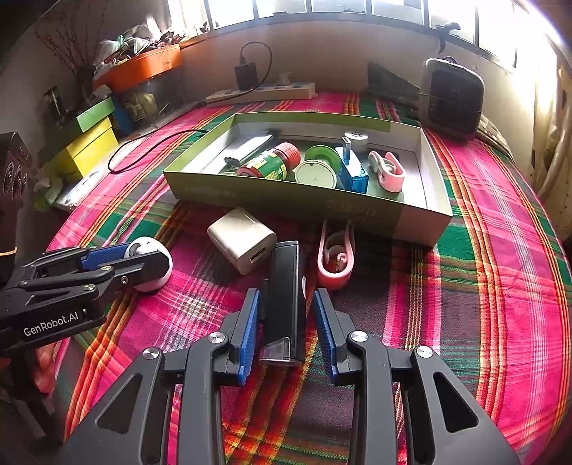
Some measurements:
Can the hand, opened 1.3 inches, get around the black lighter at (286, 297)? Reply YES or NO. YES
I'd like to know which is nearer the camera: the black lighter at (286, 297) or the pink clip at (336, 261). the black lighter
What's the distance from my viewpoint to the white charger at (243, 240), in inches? 5.4 inches
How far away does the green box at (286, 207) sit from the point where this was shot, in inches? 6.3 inches
